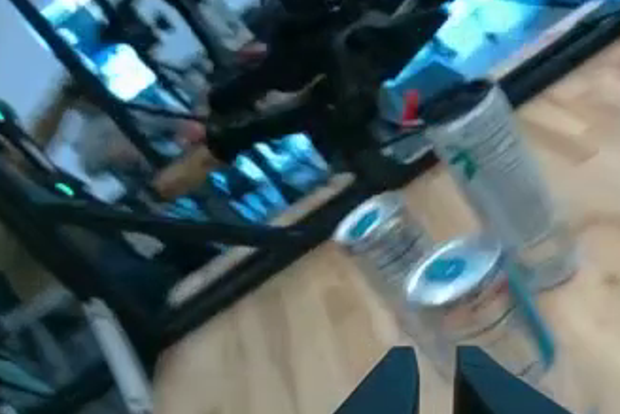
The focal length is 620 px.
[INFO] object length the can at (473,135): 161 millimeters
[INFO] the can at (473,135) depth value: 398 millimeters
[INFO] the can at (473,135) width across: 52 millimeters
